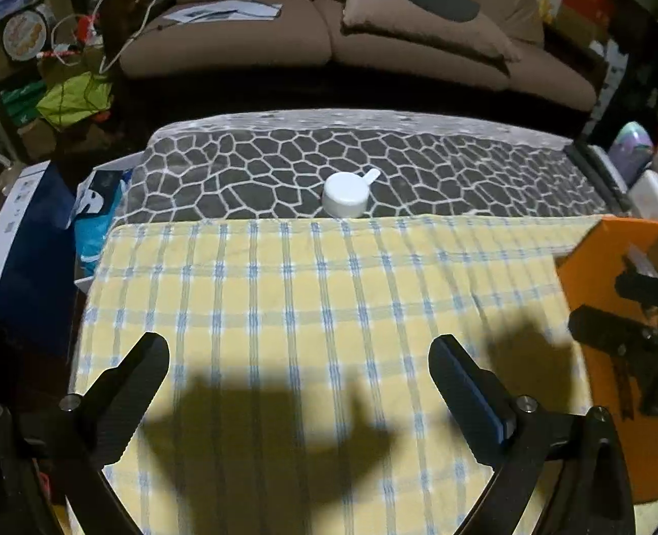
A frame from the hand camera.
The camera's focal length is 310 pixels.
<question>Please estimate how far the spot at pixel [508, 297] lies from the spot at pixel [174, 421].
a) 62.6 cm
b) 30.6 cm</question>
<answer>b) 30.6 cm</answer>
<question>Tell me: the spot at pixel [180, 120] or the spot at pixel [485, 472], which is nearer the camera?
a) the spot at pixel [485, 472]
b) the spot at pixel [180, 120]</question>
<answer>a) the spot at pixel [485, 472]</answer>
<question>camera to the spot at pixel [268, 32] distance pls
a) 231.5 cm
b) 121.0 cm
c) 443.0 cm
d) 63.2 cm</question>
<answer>d) 63.2 cm</answer>
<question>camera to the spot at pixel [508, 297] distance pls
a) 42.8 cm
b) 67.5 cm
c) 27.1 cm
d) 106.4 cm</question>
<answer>c) 27.1 cm</answer>
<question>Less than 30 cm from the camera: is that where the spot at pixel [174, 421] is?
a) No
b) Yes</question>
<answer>b) Yes</answer>
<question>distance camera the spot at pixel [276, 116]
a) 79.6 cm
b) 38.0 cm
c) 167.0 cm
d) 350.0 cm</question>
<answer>b) 38.0 cm</answer>
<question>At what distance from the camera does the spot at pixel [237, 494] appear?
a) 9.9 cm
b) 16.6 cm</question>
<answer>b) 16.6 cm</answer>
